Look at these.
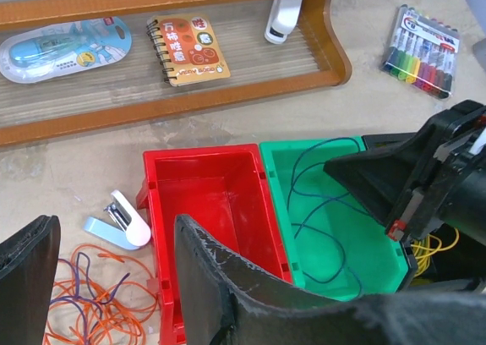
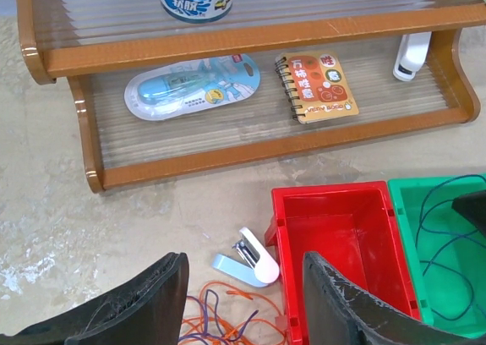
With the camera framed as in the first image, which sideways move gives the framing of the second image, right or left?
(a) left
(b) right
a

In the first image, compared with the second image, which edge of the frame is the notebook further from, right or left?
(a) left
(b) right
b

